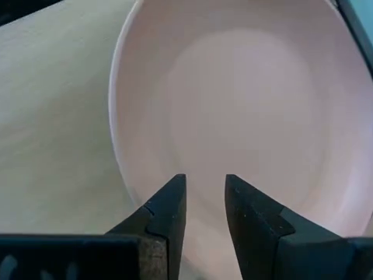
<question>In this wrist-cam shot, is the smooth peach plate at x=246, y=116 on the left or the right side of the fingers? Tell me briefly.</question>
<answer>That's right.</answer>
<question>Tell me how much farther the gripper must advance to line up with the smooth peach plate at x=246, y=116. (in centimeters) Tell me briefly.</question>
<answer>That'd be 8.9 cm.</answer>
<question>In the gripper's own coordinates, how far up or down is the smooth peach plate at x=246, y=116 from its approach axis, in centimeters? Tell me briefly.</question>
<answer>Offset is 0.8 cm up.</answer>
